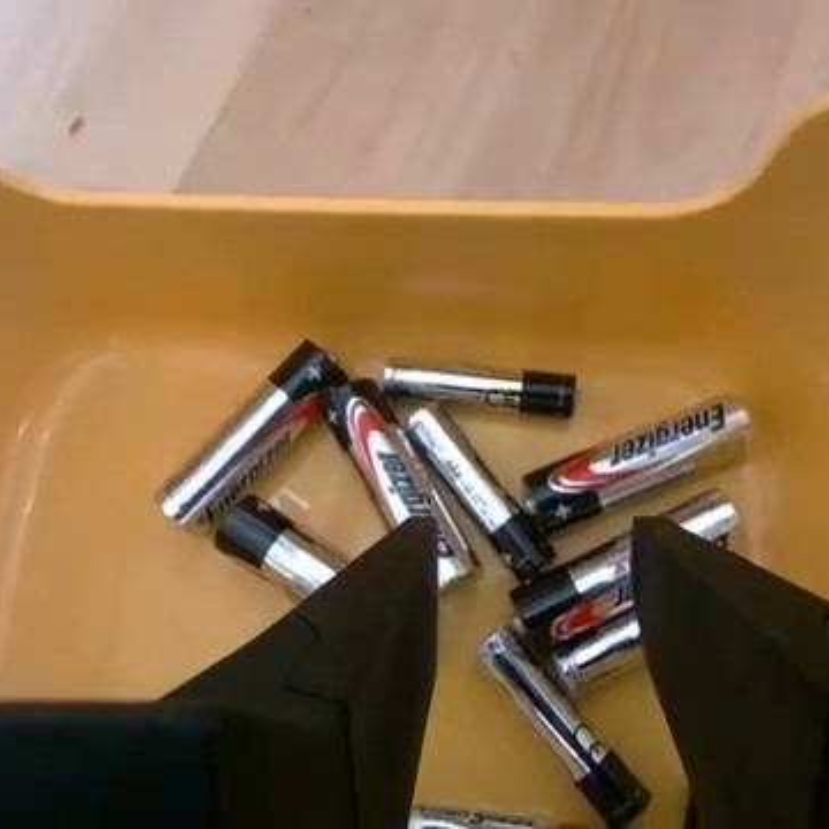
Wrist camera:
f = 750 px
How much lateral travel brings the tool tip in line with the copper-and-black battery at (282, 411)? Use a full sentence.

The lateral offset of the copper-and-black battery at (282, 411) from the gripper fingertips is 5.2 centimeters left.

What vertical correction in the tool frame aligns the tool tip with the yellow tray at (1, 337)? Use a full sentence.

Looking through the wrist camera, the vertical separation between the gripper's forward line and the yellow tray at (1, 337) is 1.6 centimeters up.

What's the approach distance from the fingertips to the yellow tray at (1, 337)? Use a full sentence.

In the gripper's forward direction, the gap from the tips to the yellow tray at (1, 337) measures 7.0 centimeters.

